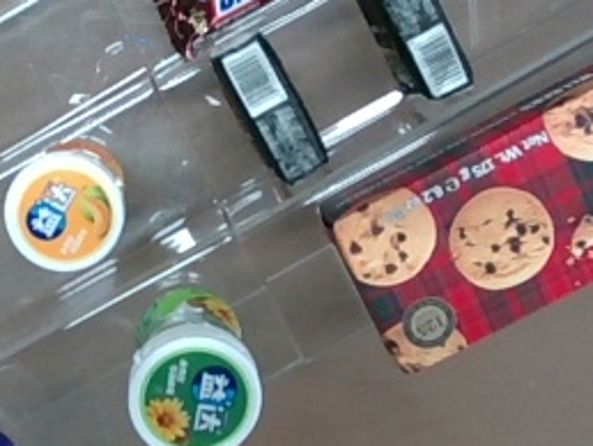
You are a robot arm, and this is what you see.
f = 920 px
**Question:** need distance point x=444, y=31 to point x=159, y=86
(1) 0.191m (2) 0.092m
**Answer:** (1)

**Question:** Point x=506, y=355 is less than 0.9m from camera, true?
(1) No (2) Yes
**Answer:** (2)

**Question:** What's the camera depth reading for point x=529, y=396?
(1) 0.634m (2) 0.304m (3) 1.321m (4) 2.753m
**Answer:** (1)

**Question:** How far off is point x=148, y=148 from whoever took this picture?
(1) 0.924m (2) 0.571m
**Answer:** (2)

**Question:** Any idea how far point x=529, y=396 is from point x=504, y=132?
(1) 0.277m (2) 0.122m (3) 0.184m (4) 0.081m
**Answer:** (1)

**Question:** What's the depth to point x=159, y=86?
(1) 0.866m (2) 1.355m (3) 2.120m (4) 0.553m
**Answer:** (4)

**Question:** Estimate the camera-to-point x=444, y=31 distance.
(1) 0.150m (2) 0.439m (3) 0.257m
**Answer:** (2)

